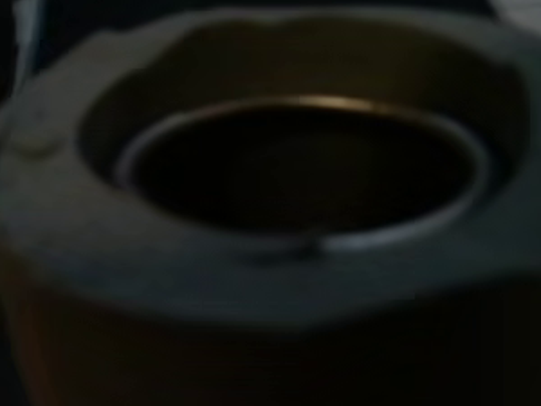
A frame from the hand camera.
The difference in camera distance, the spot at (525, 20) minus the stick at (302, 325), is 142.6 centimetres.
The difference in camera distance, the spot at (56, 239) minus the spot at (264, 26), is -2.6 centimetres.
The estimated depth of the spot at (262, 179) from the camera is 8.5 centimetres.
